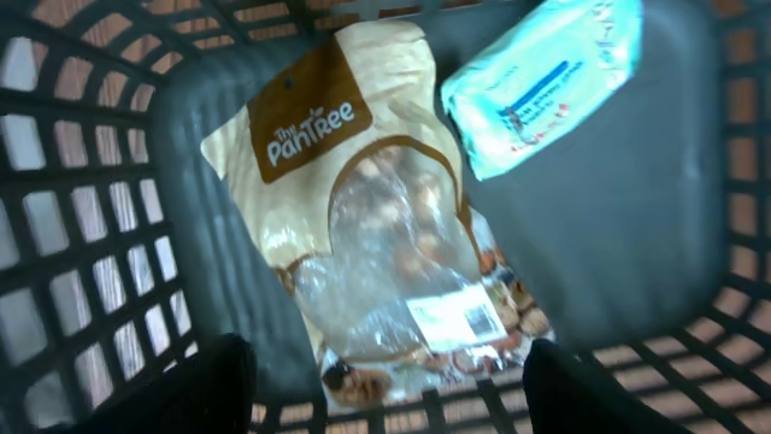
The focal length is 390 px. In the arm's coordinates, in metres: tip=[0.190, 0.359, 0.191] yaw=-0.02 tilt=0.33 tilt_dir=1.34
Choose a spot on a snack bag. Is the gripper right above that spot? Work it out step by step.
Snack bag: at (360, 205)
Spot straight below the gripper: (370, 251)
Offset right in the image ~ -0.004 m
Offset up in the image ~ 0.025 m
Image right, in the arm's axes = (cos(yaw), sin(yaw)) = (cos(-0.02), sin(-0.02)) = (1.000, -0.020)
Image up, in the arm's axes = (-sin(yaw), cos(yaw)) = (0.020, 1.000)
Move = offset right * image right + offset up * image up = -0.004 * (1.000, -0.020) + 0.025 * (0.020, 1.000) = (-0.004, 0.025) m
New position = tip + move = (0.190, 0.359) + (-0.004, 0.025) = (0.186, 0.384) m
Distance to move = sqrt((-0.004)**2 + 0.025**2) = 0.025 m
Lined up (within 0.02 m)? 0.025 >= 0.02, so no
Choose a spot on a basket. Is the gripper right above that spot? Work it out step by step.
Basket: at (71, 181)
Spot straight below the gripper: (370, 251)
Offset right in the image ~ -0.134 m
Offset up in the image ~ 0.038 m
Image right, in the arm's axes = (cos(yaw), sin(yaw)) = (cos(-0.02), sin(-0.02)) = (1.000, -0.020)
Image up, in the arm's axes = (-sin(yaw), cos(yaw)) = (0.020, 1.000)
Move = offset right * image right + offset up * image up = -0.134 * (1.000, -0.020) + 0.038 * (0.020, 1.000) = (-0.133, 0.041) m
New position = tip + move = (0.190, 0.359) + (-0.133, 0.041) = (0.057, 0.400) m
Distance to move = sqrt((-0.133)**2 + 0.041**2) = 0.139 m
Lined up (within 0.02 m)? 0.139 >= 0.02, so no
